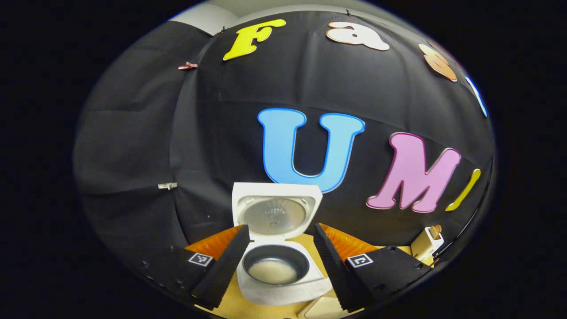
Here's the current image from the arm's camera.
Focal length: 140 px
Which of the spot at pixel (377, 240) or the spot at pixel (331, 121) is the shorter distance from the camera?
Answer:
The spot at pixel (331, 121).
Could you tell me how far apart the spot at pixel (176, 234) and the spot at pixel (377, 240) really are? Spell it out.
Answer:
One hundred four centimetres.
Find the real distance, not the image one, between the spot at pixel (331, 160) and the spot at pixel (298, 56). Spell it out.
Answer:
Thirty-nine centimetres.
Quick sanity check: the spot at pixel (254, 129) more than 60 centimetres out from the camera? (yes/no)
Answer:
No.
Let me know whether the spot at pixel (331, 160) is farther from the camera than 17 centimetres. (yes/no)
Answer:
Yes.
How far back from the lens is the spot at pixel (176, 234)? Spell it out.
Answer:
Fifty-two centimetres.
Estimate the camera's range to the spot at pixel (298, 56). Spell it out.
Answer:
Thirty-three centimetres.
If you measured straight from the spot at pixel (331, 121) to the spot at pixel (254, 129) with a ruler, what would you get? Spell it out.
Answer:
Twenty-six centimetres.
